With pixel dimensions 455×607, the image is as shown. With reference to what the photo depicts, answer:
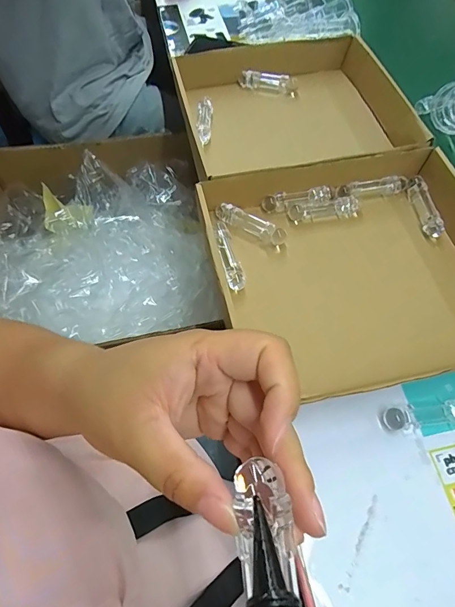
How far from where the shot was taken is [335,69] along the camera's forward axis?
2.207ft

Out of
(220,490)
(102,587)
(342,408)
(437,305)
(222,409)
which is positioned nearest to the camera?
(220,490)

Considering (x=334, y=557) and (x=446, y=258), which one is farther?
(x=446, y=258)

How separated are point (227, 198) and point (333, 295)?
7.12 inches

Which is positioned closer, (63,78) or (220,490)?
(220,490)

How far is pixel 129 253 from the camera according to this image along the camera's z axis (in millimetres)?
671

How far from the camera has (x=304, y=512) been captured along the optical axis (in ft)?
0.474

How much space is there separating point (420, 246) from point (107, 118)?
670 mm

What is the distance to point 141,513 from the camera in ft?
1.109

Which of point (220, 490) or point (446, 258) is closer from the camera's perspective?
point (220, 490)

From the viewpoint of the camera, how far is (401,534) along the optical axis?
1.119 feet

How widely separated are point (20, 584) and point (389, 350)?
1.330 feet

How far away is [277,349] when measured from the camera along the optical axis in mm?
160

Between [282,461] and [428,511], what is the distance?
11.02 inches

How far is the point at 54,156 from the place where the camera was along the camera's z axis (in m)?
0.722

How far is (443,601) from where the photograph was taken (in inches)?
12.53

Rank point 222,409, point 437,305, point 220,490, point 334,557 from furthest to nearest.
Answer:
point 437,305 > point 334,557 > point 222,409 > point 220,490

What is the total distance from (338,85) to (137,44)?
0.492m

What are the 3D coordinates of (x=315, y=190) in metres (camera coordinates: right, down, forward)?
(0.115, -0.148, 0.510)

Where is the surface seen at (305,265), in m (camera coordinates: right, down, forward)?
(0.097, -0.047, 0.487)

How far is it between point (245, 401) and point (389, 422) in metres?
0.261

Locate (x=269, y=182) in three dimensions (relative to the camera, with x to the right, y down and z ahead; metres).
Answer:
(0.052, -0.152, 0.491)

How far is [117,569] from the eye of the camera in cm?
23.1
